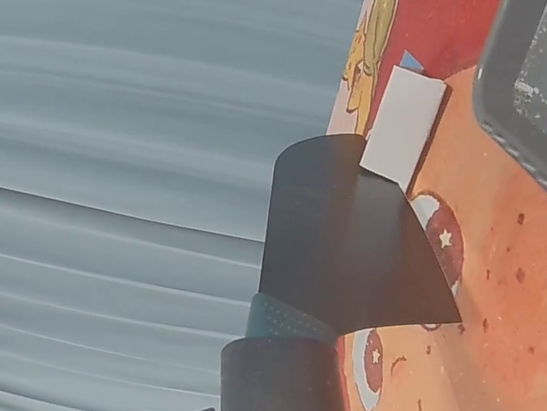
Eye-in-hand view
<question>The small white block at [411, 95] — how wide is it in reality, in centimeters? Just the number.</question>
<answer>3</answer>
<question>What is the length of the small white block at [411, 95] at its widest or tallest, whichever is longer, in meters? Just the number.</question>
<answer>0.05</answer>
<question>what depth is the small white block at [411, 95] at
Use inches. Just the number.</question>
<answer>7</answer>
